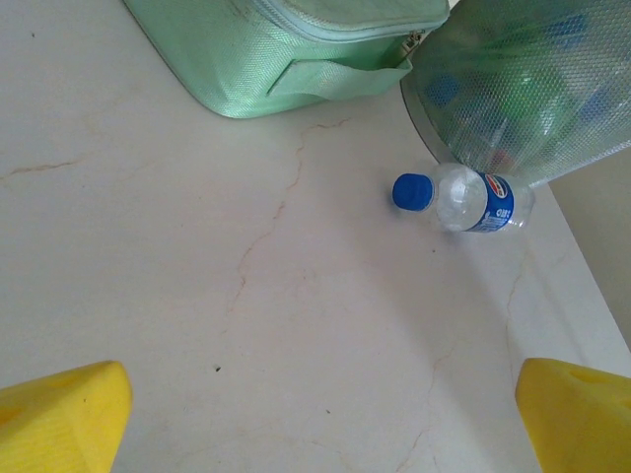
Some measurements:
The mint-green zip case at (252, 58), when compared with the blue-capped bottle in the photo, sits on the left.
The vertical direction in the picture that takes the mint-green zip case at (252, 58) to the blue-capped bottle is down.
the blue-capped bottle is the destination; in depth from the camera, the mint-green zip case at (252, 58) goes farther
